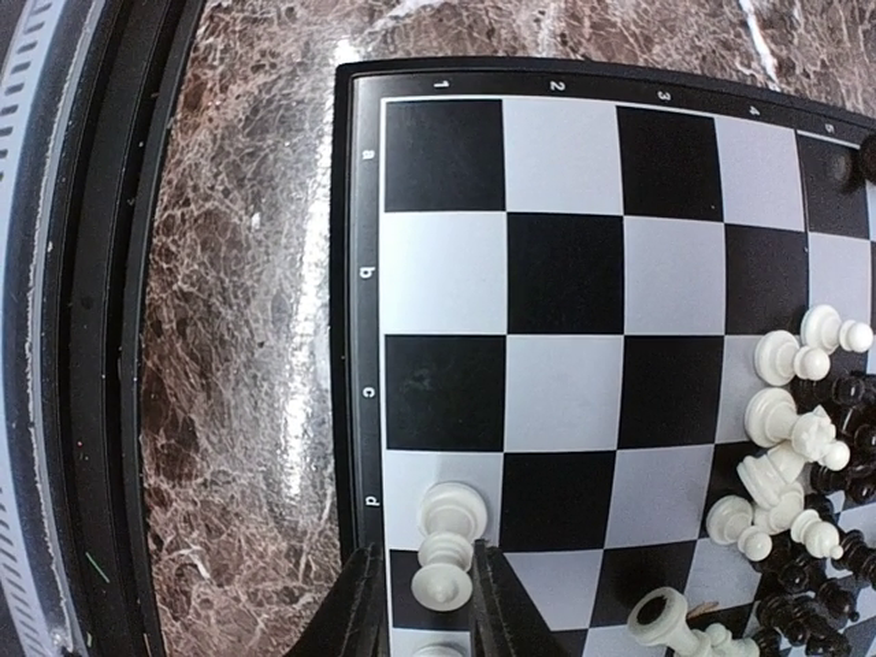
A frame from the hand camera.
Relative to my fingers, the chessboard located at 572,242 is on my right.
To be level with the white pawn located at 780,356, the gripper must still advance 28 mm.
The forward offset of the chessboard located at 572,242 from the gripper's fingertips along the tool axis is 51 mm.
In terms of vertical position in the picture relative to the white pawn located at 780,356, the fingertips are further down.
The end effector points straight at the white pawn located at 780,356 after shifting 97 mm to the right and 36 mm up.
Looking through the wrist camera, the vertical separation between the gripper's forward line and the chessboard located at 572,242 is 58 mm up.
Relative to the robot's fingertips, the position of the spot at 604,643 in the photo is lower.
